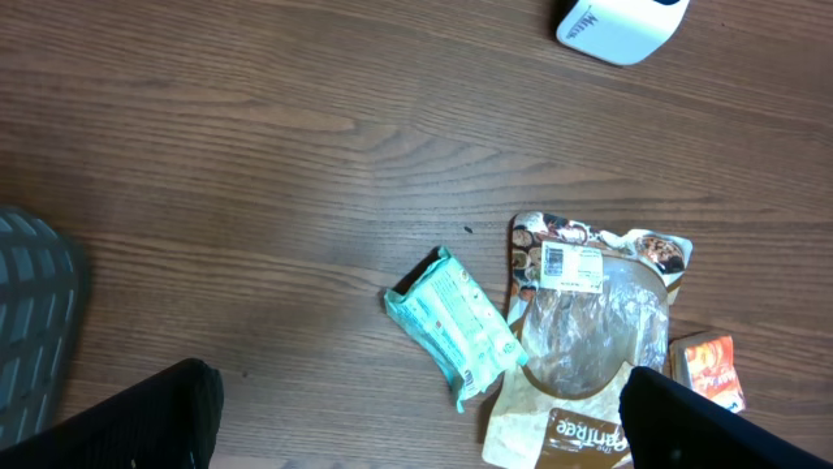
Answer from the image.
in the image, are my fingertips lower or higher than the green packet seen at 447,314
lower

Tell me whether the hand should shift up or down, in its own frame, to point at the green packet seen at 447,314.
down

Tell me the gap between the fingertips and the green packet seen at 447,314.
~0.248 m

